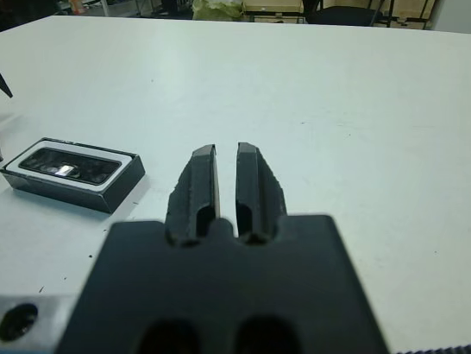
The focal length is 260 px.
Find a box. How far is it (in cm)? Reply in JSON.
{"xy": [72, 185], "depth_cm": 19.2}
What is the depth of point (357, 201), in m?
0.195
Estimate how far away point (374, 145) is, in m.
0.244
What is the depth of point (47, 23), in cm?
71.4
